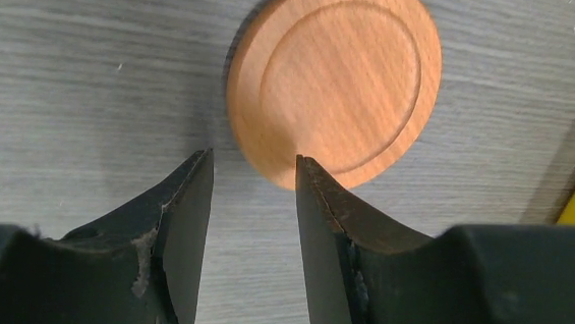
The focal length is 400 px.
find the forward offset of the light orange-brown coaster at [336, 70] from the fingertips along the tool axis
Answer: 2.6 centimetres
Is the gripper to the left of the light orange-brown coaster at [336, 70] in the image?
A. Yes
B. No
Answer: A
